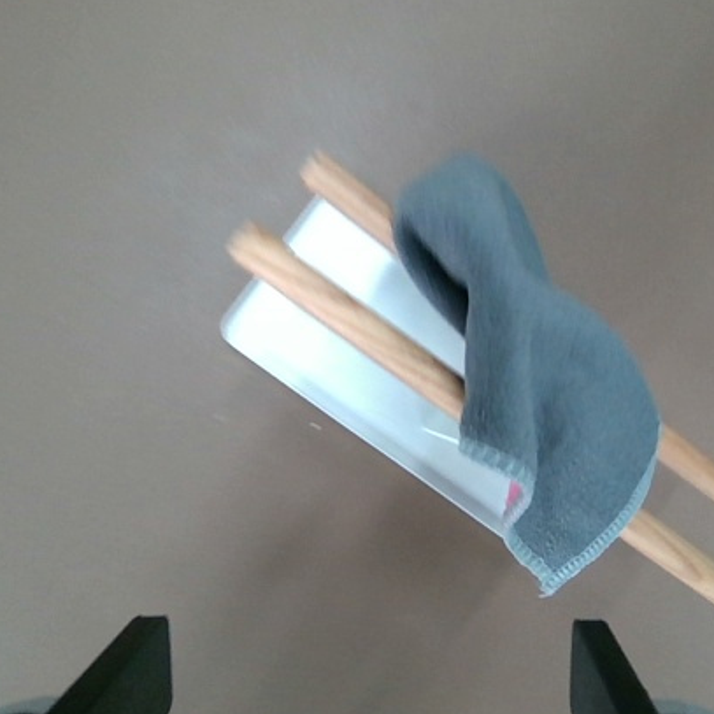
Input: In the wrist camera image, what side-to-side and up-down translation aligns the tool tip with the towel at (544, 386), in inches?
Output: Shift 1.9 in to the right and 2.2 in up.
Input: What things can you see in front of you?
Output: A cloth, two wooden sticks and a white tray-like object
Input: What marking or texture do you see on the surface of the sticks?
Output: They have a visible wood grain running along them.
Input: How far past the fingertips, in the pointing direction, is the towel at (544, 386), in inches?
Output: I'd say 1.8 in.
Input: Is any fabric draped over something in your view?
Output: Yes, it is
